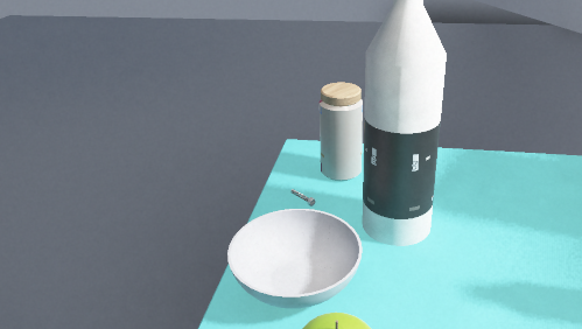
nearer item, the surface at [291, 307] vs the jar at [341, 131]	the surface at [291, 307]
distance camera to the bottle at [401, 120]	54.9 cm
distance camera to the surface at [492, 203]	69.9 cm
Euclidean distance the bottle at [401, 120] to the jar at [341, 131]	17.7 cm
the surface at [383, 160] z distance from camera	58.2 cm
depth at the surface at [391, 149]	57.0 cm
